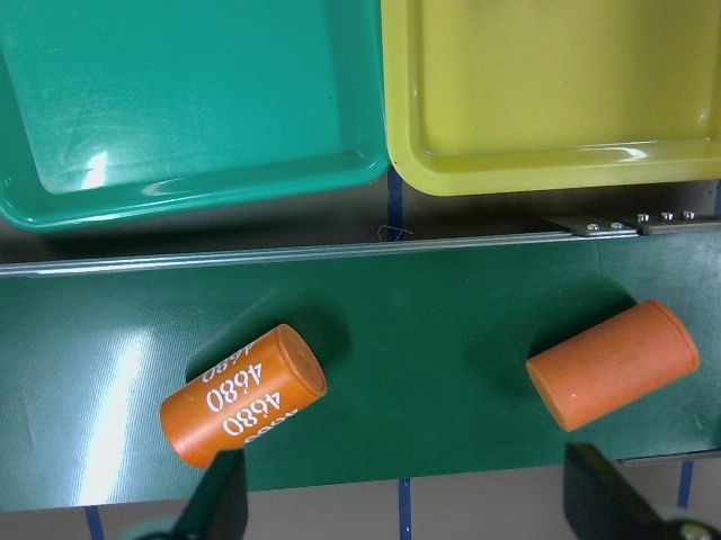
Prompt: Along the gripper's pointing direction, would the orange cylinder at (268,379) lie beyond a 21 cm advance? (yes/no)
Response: no

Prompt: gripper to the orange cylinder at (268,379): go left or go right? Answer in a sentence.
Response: To center on the orange cylinder at (268,379), the arm must translate left.

